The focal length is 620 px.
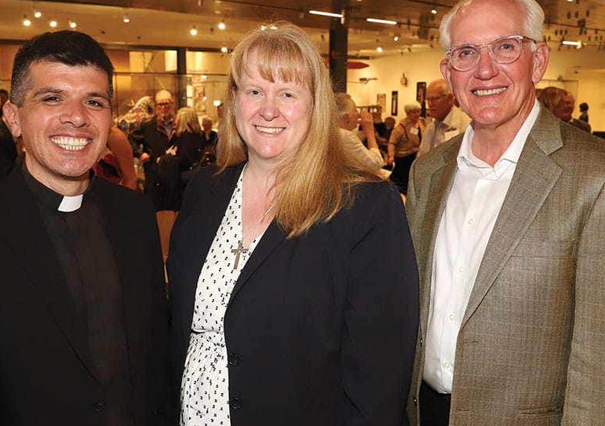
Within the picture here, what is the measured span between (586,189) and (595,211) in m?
0.06

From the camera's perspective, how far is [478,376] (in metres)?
1.67

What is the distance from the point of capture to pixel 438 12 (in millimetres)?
11455

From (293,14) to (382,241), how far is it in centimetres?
969

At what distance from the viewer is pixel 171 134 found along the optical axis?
666 cm

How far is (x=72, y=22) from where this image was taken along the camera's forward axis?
8523 mm

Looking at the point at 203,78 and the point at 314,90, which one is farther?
the point at 203,78

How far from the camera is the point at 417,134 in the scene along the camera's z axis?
954cm

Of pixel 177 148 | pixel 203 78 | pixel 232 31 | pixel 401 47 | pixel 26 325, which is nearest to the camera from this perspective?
pixel 26 325

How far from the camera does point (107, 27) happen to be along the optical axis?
10.5 meters

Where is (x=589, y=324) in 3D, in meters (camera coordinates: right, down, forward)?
(0.72, 0.28, 1.57)

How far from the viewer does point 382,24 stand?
13.0m

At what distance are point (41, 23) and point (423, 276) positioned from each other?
23.2 ft

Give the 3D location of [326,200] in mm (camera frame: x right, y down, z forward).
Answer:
(64, -32, 1640)

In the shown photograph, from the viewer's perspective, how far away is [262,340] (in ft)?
5.24

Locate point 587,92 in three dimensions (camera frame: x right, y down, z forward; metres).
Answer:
(8.14, -3.44, 18.01)

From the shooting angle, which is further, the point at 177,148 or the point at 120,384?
the point at 177,148

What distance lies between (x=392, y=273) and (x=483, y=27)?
75cm

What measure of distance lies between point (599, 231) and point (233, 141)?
1.09 meters

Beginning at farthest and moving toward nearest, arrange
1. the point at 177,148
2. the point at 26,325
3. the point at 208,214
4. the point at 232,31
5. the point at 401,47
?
the point at 401,47, the point at 232,31, the point at 177,148, the point at 208,214, the point at 26,325

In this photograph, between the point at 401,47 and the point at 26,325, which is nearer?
the point at 26,325

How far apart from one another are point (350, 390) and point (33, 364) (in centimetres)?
81

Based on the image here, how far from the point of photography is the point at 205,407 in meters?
1.68
